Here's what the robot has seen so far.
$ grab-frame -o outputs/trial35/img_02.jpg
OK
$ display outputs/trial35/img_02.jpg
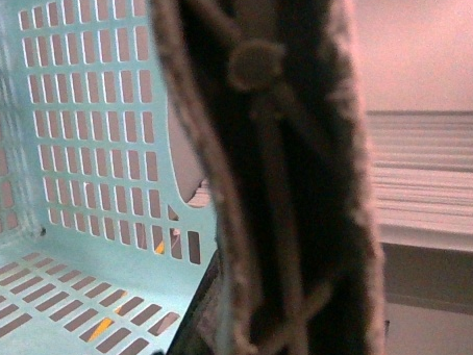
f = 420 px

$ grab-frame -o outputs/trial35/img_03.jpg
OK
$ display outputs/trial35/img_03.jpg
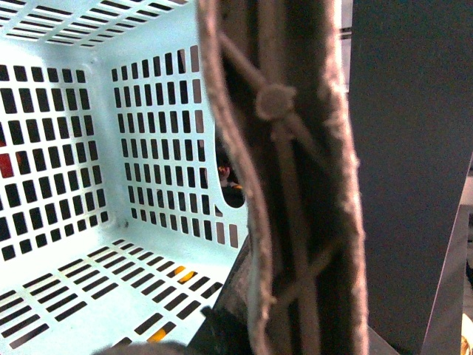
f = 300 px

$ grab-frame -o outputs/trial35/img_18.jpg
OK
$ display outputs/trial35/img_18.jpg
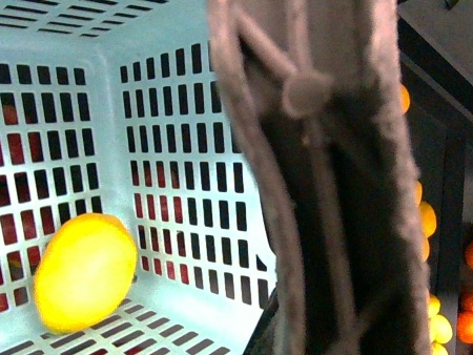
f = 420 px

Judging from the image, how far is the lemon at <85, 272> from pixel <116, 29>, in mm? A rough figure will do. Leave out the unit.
165

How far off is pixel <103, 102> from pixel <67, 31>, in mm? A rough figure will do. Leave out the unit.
57

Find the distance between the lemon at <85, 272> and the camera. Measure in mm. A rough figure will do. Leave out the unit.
286

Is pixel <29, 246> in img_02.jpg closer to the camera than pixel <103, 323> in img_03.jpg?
No

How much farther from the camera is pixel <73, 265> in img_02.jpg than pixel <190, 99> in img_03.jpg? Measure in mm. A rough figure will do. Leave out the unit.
41

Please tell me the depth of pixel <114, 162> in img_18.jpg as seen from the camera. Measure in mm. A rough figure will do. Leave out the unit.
341

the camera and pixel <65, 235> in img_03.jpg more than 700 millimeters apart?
No

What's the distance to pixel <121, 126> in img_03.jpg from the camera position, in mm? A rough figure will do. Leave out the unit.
315

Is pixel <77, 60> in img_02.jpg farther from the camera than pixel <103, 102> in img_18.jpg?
No

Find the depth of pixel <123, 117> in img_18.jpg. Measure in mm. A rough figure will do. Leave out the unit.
333

